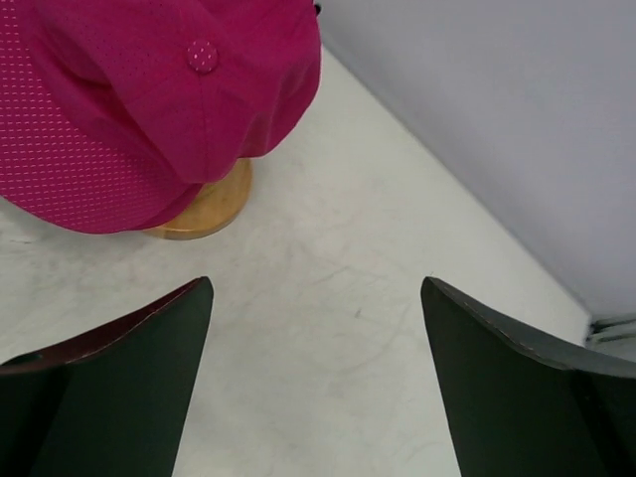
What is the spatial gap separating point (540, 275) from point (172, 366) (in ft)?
1.992

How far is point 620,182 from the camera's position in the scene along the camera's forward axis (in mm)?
476

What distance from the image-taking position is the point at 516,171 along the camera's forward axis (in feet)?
1.791

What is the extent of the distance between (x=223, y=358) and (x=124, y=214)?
0.156 m

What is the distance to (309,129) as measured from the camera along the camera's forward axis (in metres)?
0.511

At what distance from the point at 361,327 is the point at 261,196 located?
18.5 centimetres

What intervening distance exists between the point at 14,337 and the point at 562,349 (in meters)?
0.371

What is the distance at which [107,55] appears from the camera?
190 mm

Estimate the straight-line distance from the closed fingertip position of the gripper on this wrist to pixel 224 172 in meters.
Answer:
0.122

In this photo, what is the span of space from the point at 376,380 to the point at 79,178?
331mm

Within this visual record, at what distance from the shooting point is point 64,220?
282mm

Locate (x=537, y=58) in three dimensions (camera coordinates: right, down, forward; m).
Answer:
(0.256, -0.218, 0.451)

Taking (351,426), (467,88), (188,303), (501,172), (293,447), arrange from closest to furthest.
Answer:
(188,303)
(293,447)
(351,426)
(467,88)
(501,172)

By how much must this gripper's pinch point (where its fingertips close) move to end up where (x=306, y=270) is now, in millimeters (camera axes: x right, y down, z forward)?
(-12, 13, 281)

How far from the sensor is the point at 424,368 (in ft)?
1.454

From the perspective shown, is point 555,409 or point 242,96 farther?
point 242,96

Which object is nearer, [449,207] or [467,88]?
[467,88]

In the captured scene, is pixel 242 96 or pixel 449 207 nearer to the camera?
pixel 242 96

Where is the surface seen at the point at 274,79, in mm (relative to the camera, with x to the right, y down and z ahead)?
(-24, -91, 213)

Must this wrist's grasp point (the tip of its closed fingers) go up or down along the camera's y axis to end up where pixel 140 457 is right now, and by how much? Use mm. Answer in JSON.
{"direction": "down", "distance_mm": 34}

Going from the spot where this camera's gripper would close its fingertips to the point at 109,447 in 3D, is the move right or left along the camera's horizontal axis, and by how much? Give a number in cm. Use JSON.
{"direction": "left", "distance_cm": 4.2}

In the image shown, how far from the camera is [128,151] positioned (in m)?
0.266

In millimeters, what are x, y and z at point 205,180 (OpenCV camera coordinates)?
(-70, -39, 239)

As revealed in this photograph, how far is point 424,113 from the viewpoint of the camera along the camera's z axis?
1.894 ft

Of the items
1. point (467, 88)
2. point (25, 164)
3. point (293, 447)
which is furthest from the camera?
point (467, 88)

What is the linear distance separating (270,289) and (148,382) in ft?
1.014

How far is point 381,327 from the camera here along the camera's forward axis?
0.440 metres
